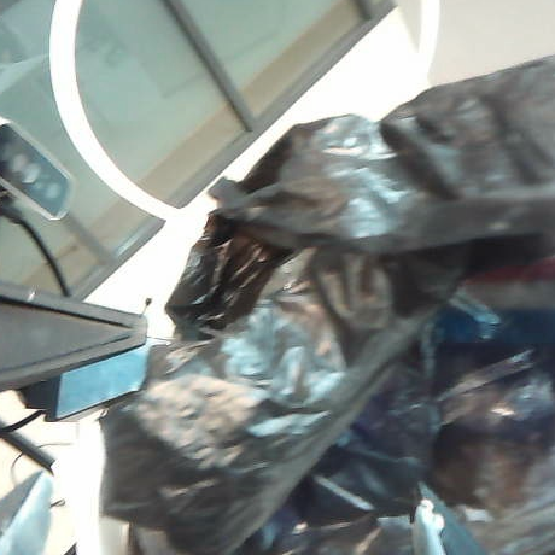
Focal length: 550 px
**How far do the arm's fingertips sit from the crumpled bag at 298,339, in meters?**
0.038 m

